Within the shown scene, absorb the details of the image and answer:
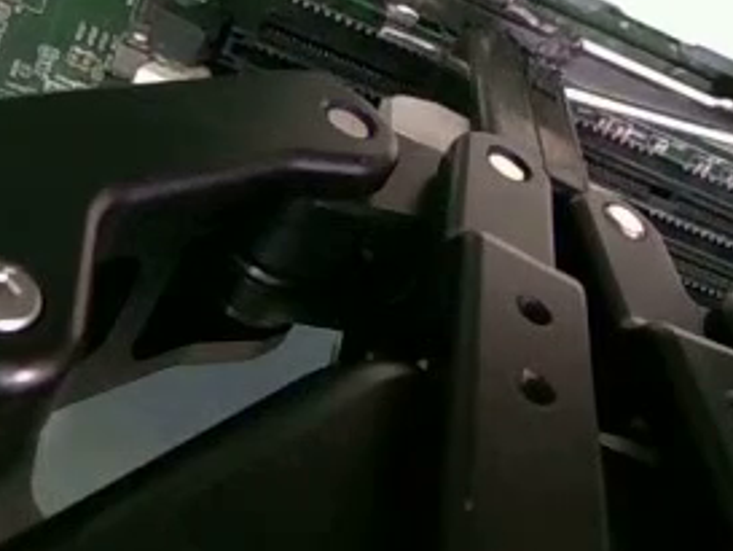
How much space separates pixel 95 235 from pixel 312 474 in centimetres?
2.5

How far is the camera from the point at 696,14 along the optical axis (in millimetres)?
143

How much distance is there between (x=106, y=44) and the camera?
0.161 metres

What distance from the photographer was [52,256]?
78 mm

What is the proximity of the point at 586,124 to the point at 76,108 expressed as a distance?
0.308 feet

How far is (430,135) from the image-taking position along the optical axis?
0.408ft

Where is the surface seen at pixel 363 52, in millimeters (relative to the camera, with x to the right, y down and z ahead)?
(0, -33, 155)

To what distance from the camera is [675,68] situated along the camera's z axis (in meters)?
0.157

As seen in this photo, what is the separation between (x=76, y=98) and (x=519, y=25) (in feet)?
0.252

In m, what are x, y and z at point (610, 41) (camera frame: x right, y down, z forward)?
(0.036, -0.034, 0.153)

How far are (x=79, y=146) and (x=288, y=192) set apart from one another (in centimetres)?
2.1

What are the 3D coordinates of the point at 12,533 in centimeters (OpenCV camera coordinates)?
(-2.3, 1.6, 7.2)

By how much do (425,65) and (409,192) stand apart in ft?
0.169

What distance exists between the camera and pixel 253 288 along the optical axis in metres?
0.108

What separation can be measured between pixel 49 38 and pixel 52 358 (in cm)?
10.3

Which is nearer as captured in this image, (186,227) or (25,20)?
(186,227)

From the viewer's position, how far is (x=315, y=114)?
107 mm

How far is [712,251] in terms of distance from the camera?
0.577 ft

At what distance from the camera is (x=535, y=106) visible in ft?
0.449
